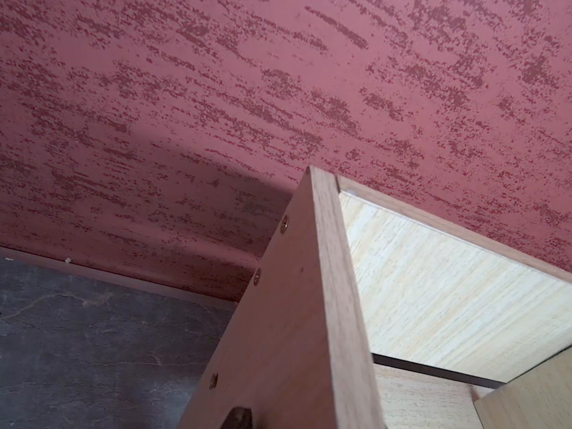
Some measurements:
What distance is point 38,256 from the camera at?
A) 455 mm
B) 302 mm
C) 133 mm
D) 200 mm
A
Along the viewing direction, how far away is point 271,84?
A) 86 mm
B) 170 mm
C) 334 mm
C
Is point 288,126 or point 528,186 the nearer one?
A) point 288,126
B) point 528,186
A
